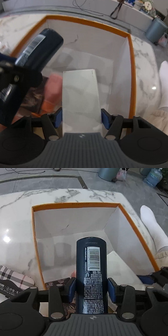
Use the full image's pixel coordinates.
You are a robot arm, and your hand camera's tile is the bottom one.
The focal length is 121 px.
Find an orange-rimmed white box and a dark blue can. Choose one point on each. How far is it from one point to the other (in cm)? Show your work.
Orange-rimmed white box: at (76, 204), depth: about 24.4 cm
Dark blue can: at (91, 273), depth: about 13.5 cm
Offset across the image: about 12.9 cm
Depth offset = 24.4 - 13.5 = 10.9 cm
Distance = sqrt(offset across the image^2 + depth offset^2) = sqrt(12.9^2 + 10.9^2) = 16.9 cm
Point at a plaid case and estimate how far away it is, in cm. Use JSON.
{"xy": [12, 279], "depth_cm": 21.0}
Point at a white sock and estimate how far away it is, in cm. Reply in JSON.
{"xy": [155, 229], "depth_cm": 44.3}
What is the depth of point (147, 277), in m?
0.21
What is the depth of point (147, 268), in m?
0.25
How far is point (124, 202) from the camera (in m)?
0.52
